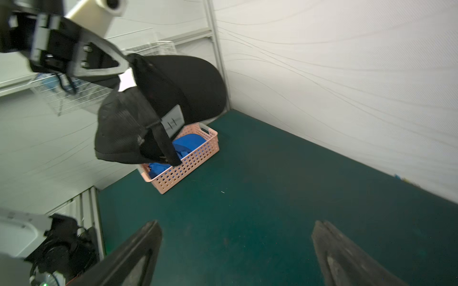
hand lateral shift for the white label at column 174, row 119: left 9.5 cm
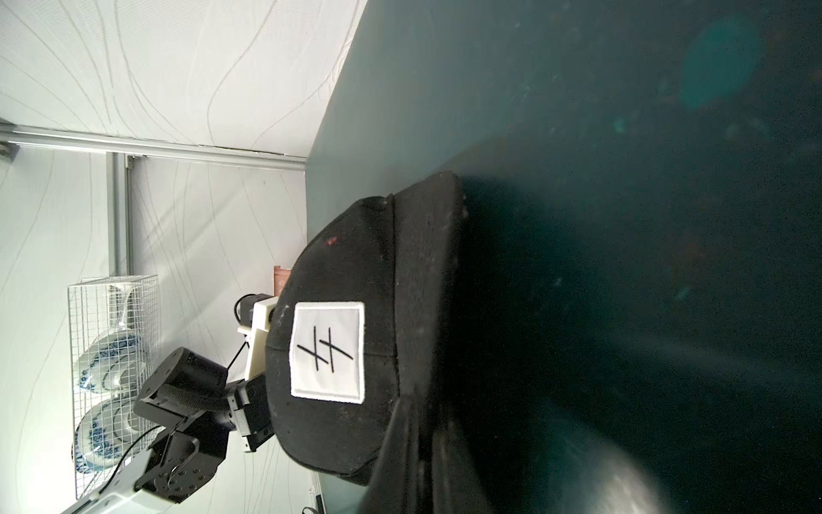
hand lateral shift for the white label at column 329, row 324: left 4.6 cm
